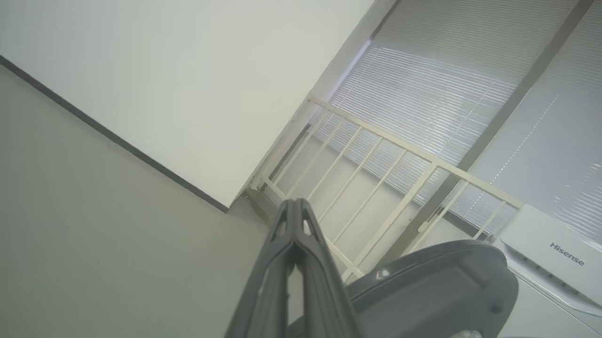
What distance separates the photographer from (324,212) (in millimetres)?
1560

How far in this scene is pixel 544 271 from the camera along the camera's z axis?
1.301ft

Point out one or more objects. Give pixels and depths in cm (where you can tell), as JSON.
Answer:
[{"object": "white railing", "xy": [391, 138]}, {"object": "white appliance", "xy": [555, 253], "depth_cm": 39.6}]

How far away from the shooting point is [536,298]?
15.34 inches

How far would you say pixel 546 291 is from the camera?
0.39 metres

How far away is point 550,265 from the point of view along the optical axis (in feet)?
1.29

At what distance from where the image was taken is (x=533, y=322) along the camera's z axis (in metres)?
0.38
